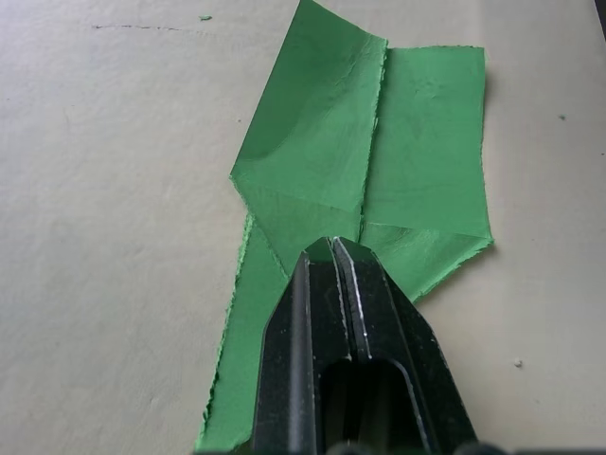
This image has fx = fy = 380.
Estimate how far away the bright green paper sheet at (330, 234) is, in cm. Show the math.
True span ≈ 6.6 cm
Opposite edges: (247, 224), (474, 253)
Span in the image = √((474 - 247)² + (253 - 224)²) = 229 px
Distance = focal length × true span / span in the image = 380 × 6.6 / 229 = 11.0 cm
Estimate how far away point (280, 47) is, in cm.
14.4
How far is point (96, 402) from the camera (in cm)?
8.8
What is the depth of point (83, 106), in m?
0.127
